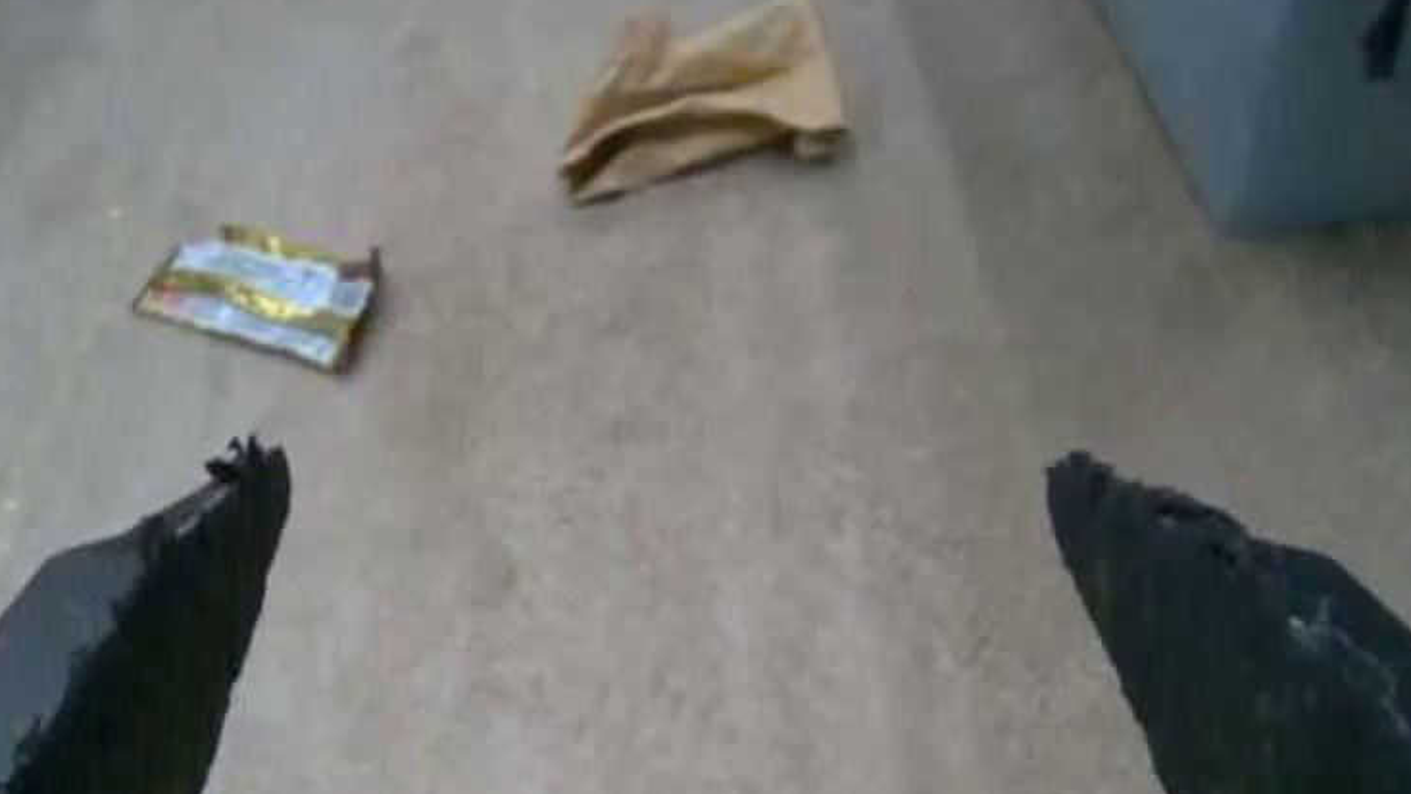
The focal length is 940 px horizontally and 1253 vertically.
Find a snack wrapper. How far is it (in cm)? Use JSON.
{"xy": [260, 295], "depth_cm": 63.4}
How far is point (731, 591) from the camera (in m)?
0.442
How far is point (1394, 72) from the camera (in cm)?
35.2
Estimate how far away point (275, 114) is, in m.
0.777
